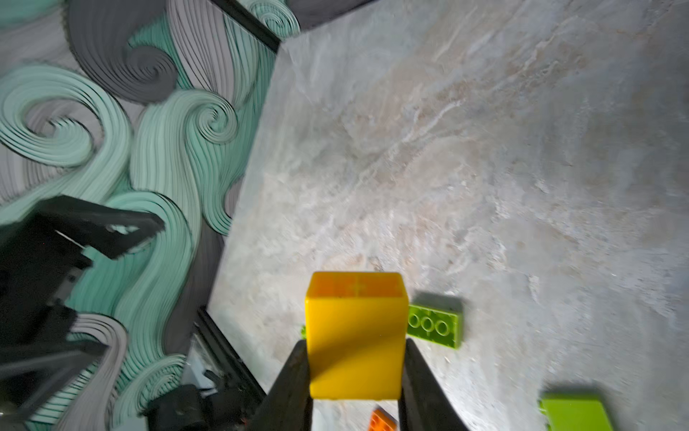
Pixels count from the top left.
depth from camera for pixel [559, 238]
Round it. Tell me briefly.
About 22 cm.
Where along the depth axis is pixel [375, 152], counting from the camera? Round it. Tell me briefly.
About 36 cm.
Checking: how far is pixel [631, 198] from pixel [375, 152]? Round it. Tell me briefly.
Roughly 27 cm in a straight line.
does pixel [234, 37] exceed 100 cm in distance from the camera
no
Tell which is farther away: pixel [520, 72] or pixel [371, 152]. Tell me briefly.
Pixel [371, 152] is farther.
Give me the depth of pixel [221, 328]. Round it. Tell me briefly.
56 cm, roughly.
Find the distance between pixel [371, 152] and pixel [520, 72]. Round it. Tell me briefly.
I'd say 19 cm.
